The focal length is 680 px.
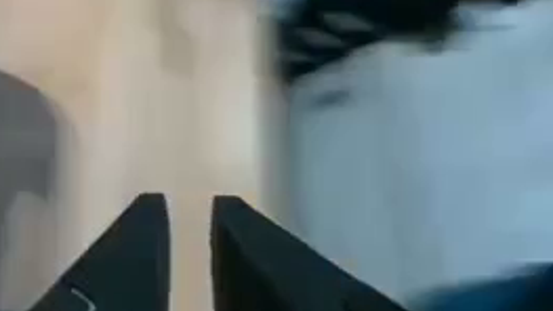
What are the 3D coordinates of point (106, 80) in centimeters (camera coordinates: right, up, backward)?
(-11.2, 4.9, -43.6)

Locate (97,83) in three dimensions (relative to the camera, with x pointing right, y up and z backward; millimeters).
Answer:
(-116, 47, -429)

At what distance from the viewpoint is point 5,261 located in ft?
1.040

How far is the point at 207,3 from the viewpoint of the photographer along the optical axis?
1.808 feet

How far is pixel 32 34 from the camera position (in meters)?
0.399

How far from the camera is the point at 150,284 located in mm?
75

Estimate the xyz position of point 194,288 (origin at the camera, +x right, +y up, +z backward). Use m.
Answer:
(-0.054, -0.084, -0.437)

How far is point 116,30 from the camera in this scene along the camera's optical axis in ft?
1.504

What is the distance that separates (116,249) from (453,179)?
2.131 m

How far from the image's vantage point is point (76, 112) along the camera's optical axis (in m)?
0.408

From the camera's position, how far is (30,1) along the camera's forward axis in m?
0.406

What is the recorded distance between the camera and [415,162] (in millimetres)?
2207

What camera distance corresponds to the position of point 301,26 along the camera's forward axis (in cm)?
79.7
